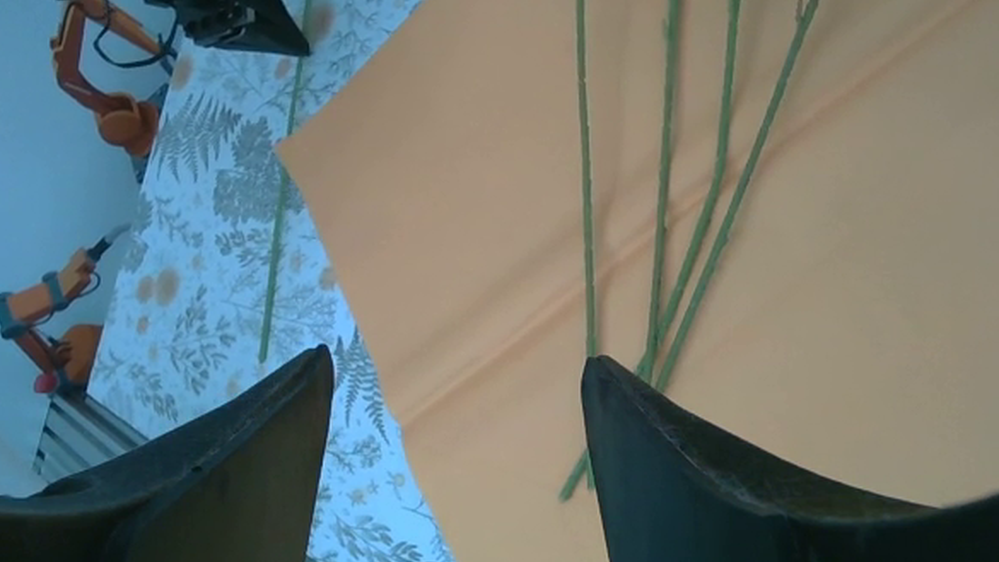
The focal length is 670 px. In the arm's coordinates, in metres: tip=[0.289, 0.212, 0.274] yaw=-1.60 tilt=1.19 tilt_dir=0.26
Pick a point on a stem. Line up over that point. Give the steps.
Stem: pixel (813, 0)
Going straight down, the gripper lands at: (742, 407)
Gap right in the picture ≈ 0.060 m
Gap up in the picture ≈ 0.207 m
Picture right, in the arm's axes = (cos(yaw), sin(yaw)) = (cos(-1.60), sin(-1.60)) = (-0.029, -1.000)
Picture up, in the arm's axes = (-sin(yaw), cos(yaw)) = (1.000, -0.029)
Move = gap right * picture right + gap up * picture up = 0.060 * (-0.029, -1.000) + 0.207 * (1.000, -0.029) = (0.205, -0.066) m
New position = tip + move = (0.289, 0.212) + (0.205, -0.066) = (0.494, 0.146) m
Distance to move = sqrt(0.205^2 + (-0.066)^2) = 0.215 m
Lined up before moving (within 0.02 m)? 0.215 >= 0.02, so no
